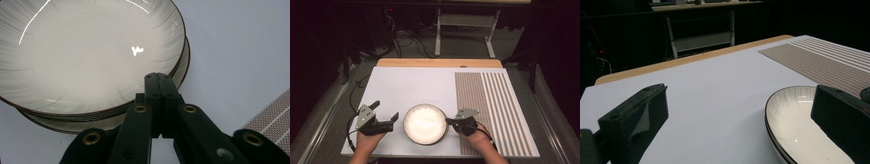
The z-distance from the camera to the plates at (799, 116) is 25.1 cm.
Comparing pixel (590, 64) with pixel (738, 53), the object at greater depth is pixel (590, 64).
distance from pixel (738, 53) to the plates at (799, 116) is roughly 31.2 cm
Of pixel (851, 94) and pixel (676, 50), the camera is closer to pixel (851, 94).
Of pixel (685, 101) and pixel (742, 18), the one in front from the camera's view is pixel (685, 101).
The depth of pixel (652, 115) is 7.5 cm.
